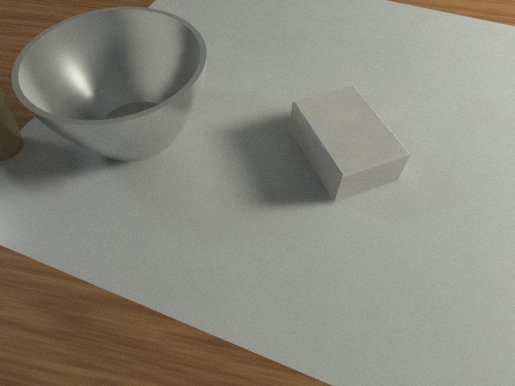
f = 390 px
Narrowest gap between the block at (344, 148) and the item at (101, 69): 2.9 in
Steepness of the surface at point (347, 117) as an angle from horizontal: 0 degrees
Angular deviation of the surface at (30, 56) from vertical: 9 degrees
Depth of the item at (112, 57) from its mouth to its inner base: 2.8 in
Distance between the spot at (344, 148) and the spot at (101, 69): 8.7 in
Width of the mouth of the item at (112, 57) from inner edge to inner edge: 5.1 in
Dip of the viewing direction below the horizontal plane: 55 degrees
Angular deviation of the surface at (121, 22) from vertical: 13 degrees
